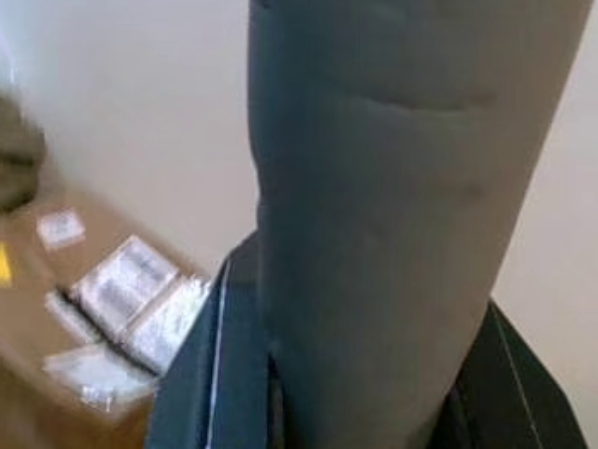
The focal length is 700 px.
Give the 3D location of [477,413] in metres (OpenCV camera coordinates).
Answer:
(0.018, 0.019, 0.072)

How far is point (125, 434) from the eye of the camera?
2.747ft

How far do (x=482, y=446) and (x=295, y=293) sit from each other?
0.024 meters

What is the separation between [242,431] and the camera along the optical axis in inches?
2.57

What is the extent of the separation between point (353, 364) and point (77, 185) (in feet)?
3.613

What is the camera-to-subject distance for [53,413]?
81.8cm

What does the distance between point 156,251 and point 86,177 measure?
6.75 inches

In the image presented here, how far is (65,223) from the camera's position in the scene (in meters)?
1.039

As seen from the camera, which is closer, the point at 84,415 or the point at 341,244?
the point at 341,244

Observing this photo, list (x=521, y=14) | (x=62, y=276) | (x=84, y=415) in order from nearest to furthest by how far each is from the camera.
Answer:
1. (x=521, y=14)
2. (x=84, y=415)
3. (x=62, y=276)

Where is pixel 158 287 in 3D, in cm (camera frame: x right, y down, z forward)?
(-20.3, 8.9, 101.3)

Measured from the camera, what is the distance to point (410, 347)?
65mm

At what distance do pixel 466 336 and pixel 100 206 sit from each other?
1.061 m

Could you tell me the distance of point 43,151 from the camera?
111.0cm

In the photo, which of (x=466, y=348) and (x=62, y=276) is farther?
(x=62, y=276)

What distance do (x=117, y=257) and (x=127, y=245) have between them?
2.6cm

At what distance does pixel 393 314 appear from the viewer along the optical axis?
62mm

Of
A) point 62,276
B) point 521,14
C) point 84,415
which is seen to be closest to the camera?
point 521,14

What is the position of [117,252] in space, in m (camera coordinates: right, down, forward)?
(-0.270, 0.041, 1.035)

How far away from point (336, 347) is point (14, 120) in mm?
1082

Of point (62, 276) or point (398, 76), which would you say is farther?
point (62, 276)

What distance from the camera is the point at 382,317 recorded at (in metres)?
0.063

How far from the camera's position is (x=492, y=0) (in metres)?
0.051
